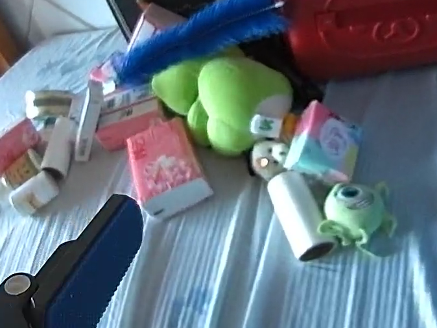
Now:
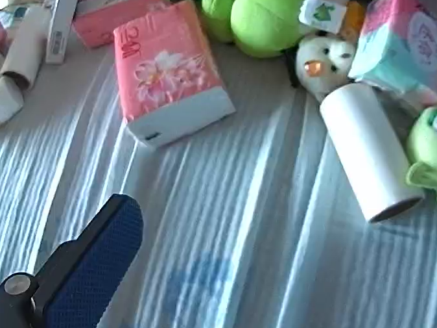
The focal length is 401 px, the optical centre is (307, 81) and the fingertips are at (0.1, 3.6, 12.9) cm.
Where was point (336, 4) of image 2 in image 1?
[274, 119]
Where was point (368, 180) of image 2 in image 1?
[298, 233]
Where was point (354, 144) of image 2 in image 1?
[288, 210]
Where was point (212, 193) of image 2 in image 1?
[200, 248]
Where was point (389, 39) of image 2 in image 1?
[306, 141]
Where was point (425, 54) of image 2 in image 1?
[334, 148]
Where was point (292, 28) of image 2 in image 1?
[247, 137]
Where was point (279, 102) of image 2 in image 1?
[243, 187]
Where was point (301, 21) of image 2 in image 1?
[251, 132]
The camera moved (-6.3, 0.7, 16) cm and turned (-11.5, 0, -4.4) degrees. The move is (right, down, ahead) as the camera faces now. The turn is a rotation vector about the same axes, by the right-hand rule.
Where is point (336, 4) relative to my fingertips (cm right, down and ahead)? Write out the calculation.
Same point in image 1: (274, 119)
Lens distortion: small
Corrected for the turn = (274, 119) rotated by (11.5, 0, 4.4) degrees = (274, 36)
Shift in x = 274 − 336 = -62 px
Pixels from centre = 274 − 307 = -33 px
Depth = (focal length × move right − pixels from centre × move ahead) ÷ shift = (401 × (-6.3) − (-33) × 16) ÷ (-62) = (-2526.3 − (-528)) ÷ (-62) = -1998.3 ÷ (-62) = 32.2 cm
Right of the camera = (x − centre x) × depth ÷ focal length = (336 − 307) × 32.2 ÷ 401 = 2.3 cm
Down from the camera = (y − centre y) × depth ÷ focal length = (4 − 81) × 32.2 ÷ 401 = -6.2 cm
From the fingertips = (right, down, depth) − fingertips = (2.3, -6.2, 32.2) − (0.1, 3.6, 12.9) = (2.2, -9.8, 19.3) cm
Would the fingertips close on that exact spot? no
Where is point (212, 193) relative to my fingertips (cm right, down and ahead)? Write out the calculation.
Same point in image 1: (200, 248)
Lens distortion: too large to triangulate
Depth ≈ 31.0 cm
Right of the camera ≈ -7.7 cm
Down from the camera ≈ 9.1 cm
From the fingertips = (right, down, depth) − fingertips = (-7.7, 9.1, 31.0) − (0.1, 3.6, 12.9) = (-7.8, 5.5, 18.1) cm
Would the fingertips close on that exact spot? no
